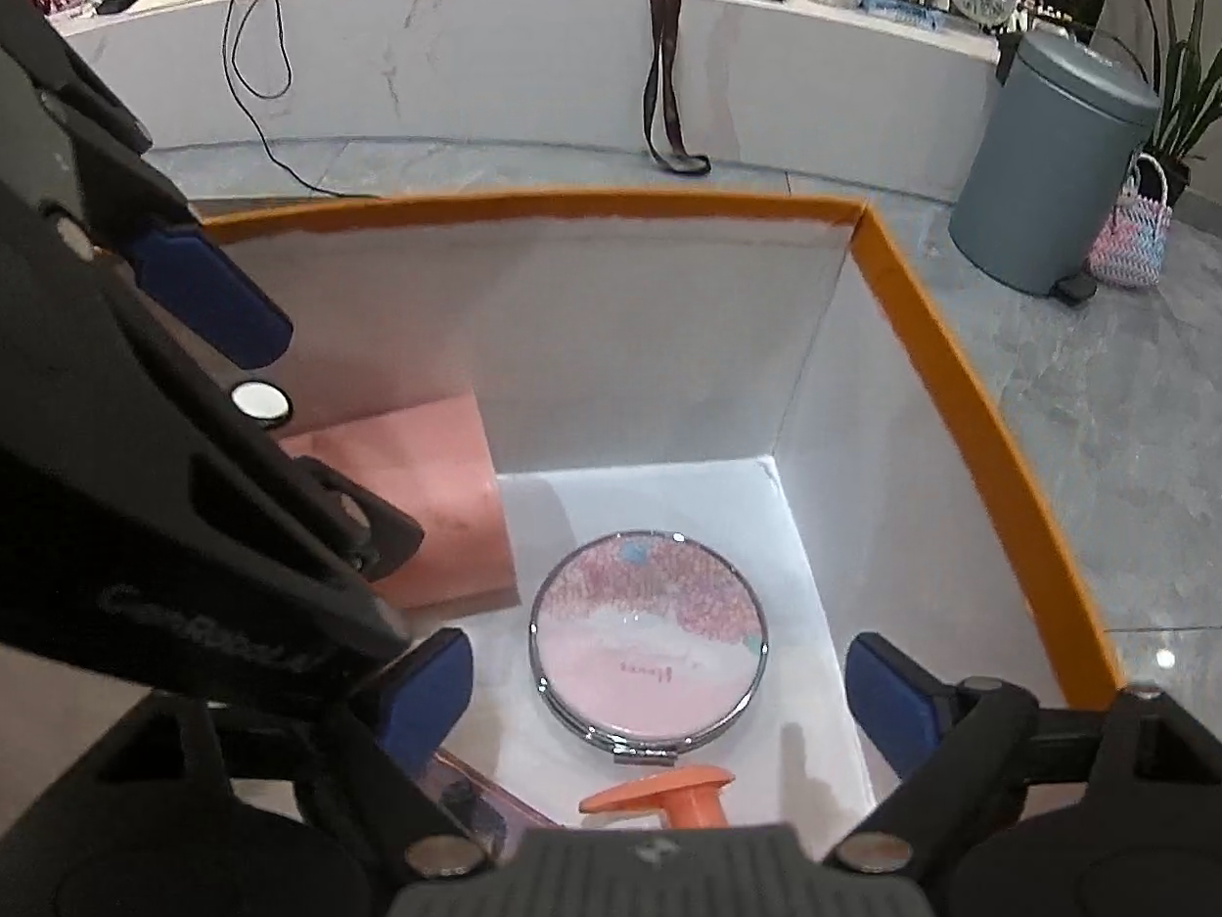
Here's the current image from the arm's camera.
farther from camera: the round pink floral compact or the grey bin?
grey bin
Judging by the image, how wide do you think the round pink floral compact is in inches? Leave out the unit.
2.7
